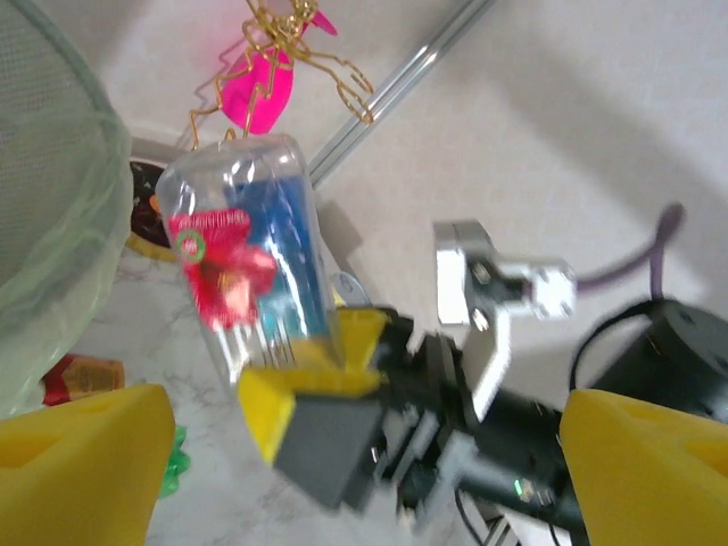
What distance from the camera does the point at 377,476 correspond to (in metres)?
0.184

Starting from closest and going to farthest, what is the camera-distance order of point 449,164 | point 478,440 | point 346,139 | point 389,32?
point 478,440
point 389,32
point 449,164
point 346,139

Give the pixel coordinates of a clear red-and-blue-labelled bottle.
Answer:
(245, 256)

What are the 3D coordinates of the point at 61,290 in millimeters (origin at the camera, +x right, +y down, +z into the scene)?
(-98, 6, 143)

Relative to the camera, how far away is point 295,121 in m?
0.784

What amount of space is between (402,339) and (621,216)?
545mm

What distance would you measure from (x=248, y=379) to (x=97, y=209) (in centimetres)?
9.0

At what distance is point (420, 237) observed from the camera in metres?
0.827

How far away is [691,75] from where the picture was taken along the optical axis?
23.39 inches

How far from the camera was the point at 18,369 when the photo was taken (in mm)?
124

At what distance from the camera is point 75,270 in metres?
0.150

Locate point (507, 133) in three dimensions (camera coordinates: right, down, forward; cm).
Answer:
(24.0, -22.7, 73.3)

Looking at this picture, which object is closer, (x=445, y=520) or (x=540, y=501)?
(x=540, y=501)

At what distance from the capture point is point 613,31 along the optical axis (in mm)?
644

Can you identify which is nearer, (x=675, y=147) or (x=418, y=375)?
(x=418, y=375)

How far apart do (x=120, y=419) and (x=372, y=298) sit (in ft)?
2.666

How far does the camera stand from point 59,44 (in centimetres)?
21.4

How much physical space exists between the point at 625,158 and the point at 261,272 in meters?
0.642
